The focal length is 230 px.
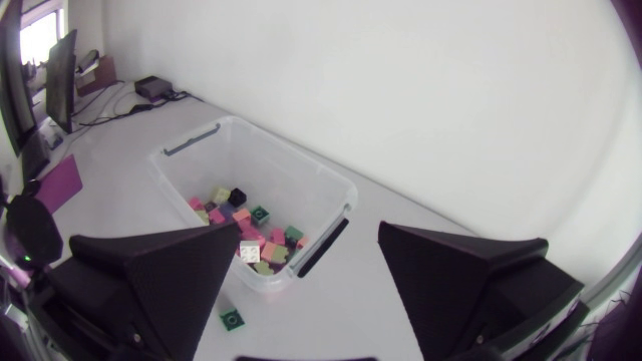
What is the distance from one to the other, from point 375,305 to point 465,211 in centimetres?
36.4

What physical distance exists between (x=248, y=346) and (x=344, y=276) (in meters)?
0.212

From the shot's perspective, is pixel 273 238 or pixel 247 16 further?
pixel 247 16

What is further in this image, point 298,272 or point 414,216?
point 414,216

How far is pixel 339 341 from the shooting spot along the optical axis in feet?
0.940

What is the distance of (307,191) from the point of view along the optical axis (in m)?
0.358

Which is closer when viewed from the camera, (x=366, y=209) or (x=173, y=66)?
(x=366, y=209)

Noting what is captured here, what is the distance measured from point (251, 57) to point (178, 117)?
13.77 inches

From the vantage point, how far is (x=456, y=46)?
1.107 ft

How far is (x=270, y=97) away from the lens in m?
0.650

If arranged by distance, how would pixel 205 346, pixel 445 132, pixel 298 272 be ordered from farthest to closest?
pixel 445 132, pixel 205 346, pixel 298 272

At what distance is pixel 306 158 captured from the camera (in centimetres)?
33.9

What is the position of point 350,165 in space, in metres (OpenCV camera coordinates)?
(0.108, -0.008, 0.630)

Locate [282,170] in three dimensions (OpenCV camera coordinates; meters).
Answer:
(-0.048, 0.003, 0.373)

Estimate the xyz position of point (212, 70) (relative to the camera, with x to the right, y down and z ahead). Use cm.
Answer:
(-35.9, -35.5, 71.4)

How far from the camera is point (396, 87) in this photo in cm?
45.5

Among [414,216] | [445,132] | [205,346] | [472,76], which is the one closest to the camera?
[205,346]

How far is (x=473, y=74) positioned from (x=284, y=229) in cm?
49.6

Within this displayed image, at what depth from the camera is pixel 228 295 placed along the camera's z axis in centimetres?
32.0

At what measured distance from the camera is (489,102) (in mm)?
355

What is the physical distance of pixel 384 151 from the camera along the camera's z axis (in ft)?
1.820

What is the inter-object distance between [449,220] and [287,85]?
1.925ft

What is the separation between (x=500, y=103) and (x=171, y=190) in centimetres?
60.3
